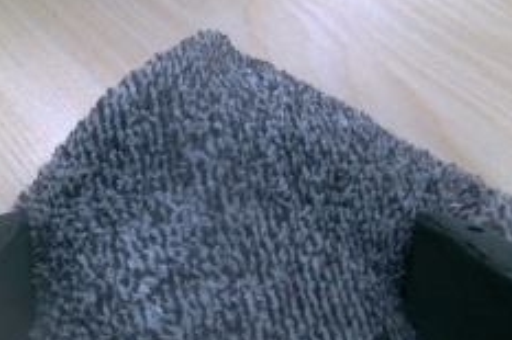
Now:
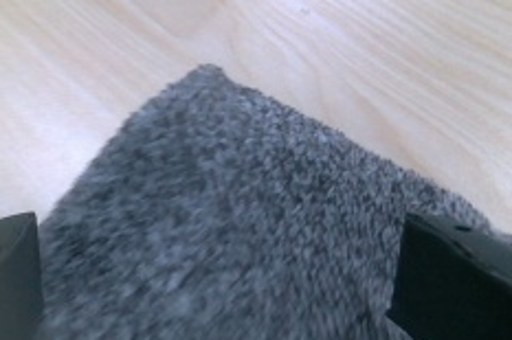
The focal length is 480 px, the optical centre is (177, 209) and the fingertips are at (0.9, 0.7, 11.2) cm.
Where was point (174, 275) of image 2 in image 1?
[147, 279]
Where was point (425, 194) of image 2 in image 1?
[468, 194]
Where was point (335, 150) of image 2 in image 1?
[357, 137]
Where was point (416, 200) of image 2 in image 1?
[456, 202]
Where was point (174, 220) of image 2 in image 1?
[152, 218]
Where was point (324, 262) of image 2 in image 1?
[336, 275]
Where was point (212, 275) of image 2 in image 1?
[193, 281]
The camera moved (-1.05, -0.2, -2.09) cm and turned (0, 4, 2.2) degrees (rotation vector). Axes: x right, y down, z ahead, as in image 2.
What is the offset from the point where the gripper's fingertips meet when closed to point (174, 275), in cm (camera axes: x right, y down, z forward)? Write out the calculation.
Same point in image 1: (147, 279)
Lens distortion: small
With the camera's turn undone = (147, 279) rotated by (0, -4, -2.2) degrees = (116, 281)
Parallax in x = 116 − 174 = -58 px
Pixels from centre = 116 − 177 = -61 px
Depth = (focal length × move right − pixels from centre × move ahead) ÷ parallax = (480 × (-1.05) − (-61) × (-2.09)) ÷ (-58) = (-504 − 127.49) ÷ (-58) = -631.49 ÷ (-58) = 10.9 cm
Right of the camera = (x − centre x) × depth ÷ focal length = (174 − 177) × 10.9 ÷ 480 = -0.1 cm
Down from the camera = (y − centre y) × depth ÷ focal length = (275 − 209) × 10.9 ÷ 480 = 1.5 cm
From the fingertips = (right, down, depth) − fingertips = (-0.1, 1.5, 10.9) − (0.9, 0.7, 11.2) = (-1.0, 0.8, -0.3) cm
Between the fingers? yes
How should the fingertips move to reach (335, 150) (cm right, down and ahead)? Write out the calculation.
Same point in image 1: (357, 137)
Lens distortion: small
With the camera's turn undone = (357, 137) rotated by (0, -4, -2.2) degrees = (317, 133)
Parallax in x = 317 − 335 = -18 px
Pixels from centre = 317 − 177 = 140 px
Depth = (focal length × move right − pixels from centre × move ahead) ÷ parallax = (480 × (-1.05) − 140 × (-2.09)) ÷ (-18) = (-504 − (-292.6)) ÷ (-18) = -211.4 ÷ (-18) = 11.7 cm
Right of the camera = (x − centre x) × depth ÷ focal length = (335 − 177) × 11.7 ÷ 480 = 3.9 cm
Down from the camera = (y − centre y) × depth ÷ focal length = (150 − 209) × 11.7 ÷ 480 = -1.4 cm
From the fingertips = (right, down, depth) − fingertips = (3.9, -1.4, 11.7) − (0.9, 0.7, 11.2) = (3.0, -2.1, 0.5) cm
Between the fingers? no
